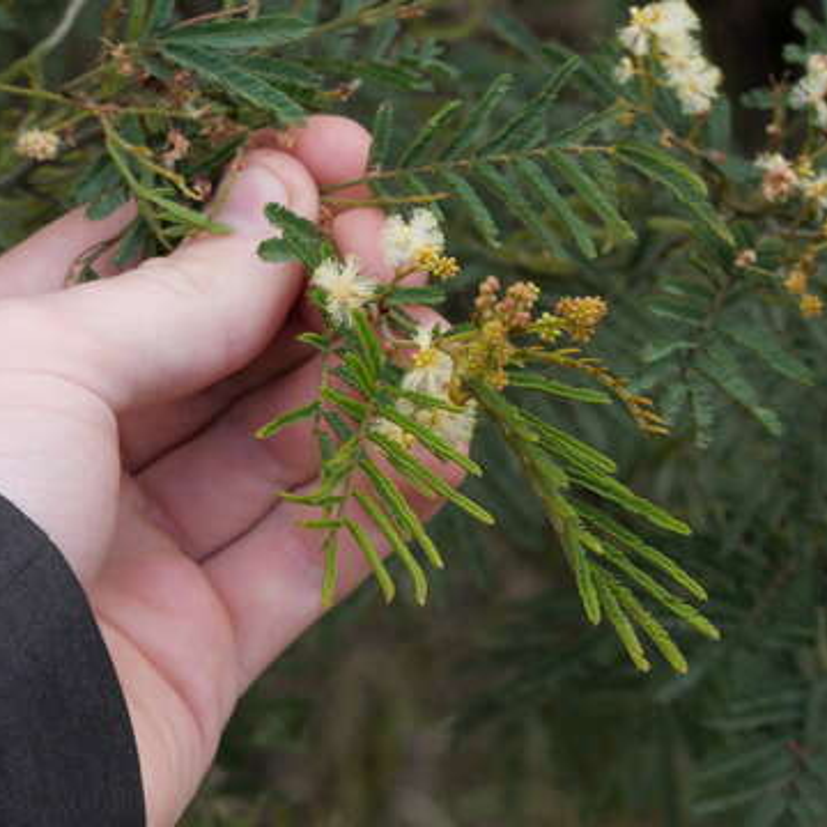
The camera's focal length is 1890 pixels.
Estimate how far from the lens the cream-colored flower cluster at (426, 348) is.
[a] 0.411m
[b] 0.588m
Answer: [a]
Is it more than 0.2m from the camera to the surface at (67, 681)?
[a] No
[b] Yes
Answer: [b]
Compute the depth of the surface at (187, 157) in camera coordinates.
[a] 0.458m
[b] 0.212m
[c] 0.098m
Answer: [a]
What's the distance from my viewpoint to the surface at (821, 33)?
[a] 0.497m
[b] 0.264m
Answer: [a]
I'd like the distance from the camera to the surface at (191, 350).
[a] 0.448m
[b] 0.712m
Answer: [a]
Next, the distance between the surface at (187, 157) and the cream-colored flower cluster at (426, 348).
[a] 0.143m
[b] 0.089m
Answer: [b]
